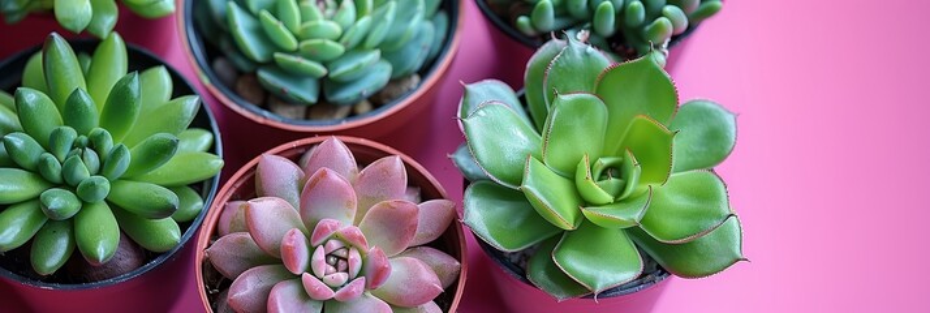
[request] Check: the thick fleshy leaf at (697, 251) nearer than 40 centimetres to camera? Reply YES or NO.
[reply] NO.
[request] camera to the pot rim at (602, 295) distance pls
Tell me briefly.
[reply] Somewhere near 57.0 centimetres.
[request] Depth to the surface at (159, 187), please. Tell me briefly.
[reply] About 56.2 centimetres from the camera.
[request] Pick the nearer of the surface at (874, 141) and the succulent leaf at (504, 217). Answer in a sentence.
[reply] The succulent leaf at (504, 217) is nearer the lens.
[request] the succulent center rosette at (597, 172) or the surface at (468, 69) nearer to camera
Tell me briefly.
[reply] Should be the succulent center rosette at (597, 172).
[request] What is the Euclidean distance between the thick fleshy leaf at (697, 251) and the succulent center rosette at (597, 172)? Tell me briefly.
[reply] Approximately 4.4 centimetres.
[request] Give the depth of the surface at (685, 9) relative to the camera. Tell me briefly.
[reply] 62.1 centimetres from the camera.
[request] Calculate the distance from the succulent leaf at (504, 217) to the pot rim at (602, 295). Answer in a sentence.
[reply] The distance is about 4.5 centimetres.
